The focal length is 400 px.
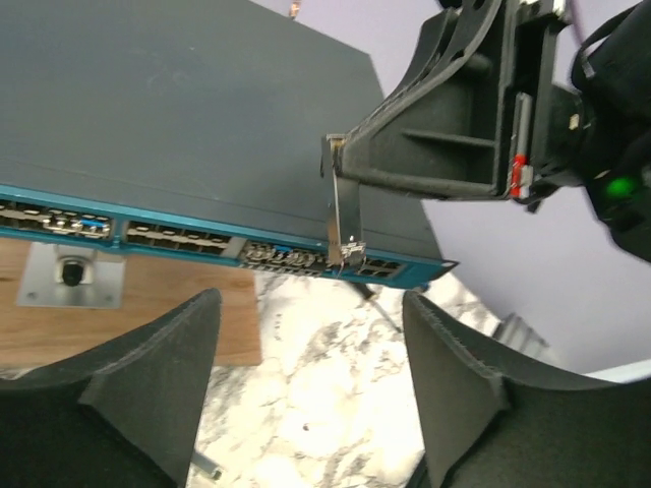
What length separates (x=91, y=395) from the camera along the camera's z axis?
2.71 inches

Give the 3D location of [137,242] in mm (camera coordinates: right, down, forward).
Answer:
(-114, -4, 236)

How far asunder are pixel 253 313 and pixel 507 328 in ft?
1.680

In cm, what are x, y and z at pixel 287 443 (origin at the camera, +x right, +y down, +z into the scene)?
(-4.9, 23.2, 47.1)

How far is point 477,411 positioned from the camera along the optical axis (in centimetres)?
7.6

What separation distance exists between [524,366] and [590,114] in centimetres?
21.3

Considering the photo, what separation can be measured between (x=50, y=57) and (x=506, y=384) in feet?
0.976

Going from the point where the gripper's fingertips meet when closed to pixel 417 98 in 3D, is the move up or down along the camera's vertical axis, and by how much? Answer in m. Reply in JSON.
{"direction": "up", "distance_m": 0.086}

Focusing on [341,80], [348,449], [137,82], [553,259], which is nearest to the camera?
[137,82]

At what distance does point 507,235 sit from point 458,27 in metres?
0.627

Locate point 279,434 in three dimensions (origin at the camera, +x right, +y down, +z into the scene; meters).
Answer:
(-0.059, 0.222, 0.474)

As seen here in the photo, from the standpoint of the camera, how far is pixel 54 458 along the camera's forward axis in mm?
62

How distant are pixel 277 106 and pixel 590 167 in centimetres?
22.9

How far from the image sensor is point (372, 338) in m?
0.622

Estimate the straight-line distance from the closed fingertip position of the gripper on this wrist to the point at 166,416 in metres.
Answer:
0.064

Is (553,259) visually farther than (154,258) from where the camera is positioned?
Yes

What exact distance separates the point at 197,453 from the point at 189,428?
1.187 feet

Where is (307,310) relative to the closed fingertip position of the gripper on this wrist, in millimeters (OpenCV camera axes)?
(-25, 74, 451)

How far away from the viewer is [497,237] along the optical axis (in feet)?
2.512

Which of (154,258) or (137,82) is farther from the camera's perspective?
(154,258)

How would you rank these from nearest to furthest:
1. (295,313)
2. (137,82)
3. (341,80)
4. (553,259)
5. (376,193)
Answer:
1. (137,82)
2. (376,193)
3. (341,80)
4. (295,313)
5. (553,259)

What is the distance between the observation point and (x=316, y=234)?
0.266 meters

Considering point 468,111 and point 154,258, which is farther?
point 154,258

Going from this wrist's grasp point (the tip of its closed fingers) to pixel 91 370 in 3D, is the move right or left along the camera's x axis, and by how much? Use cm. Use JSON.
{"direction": "left", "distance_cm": 3.9}

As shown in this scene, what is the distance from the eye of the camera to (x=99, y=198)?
20.4 cm

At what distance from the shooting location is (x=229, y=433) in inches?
17.76

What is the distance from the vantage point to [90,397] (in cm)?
6.8
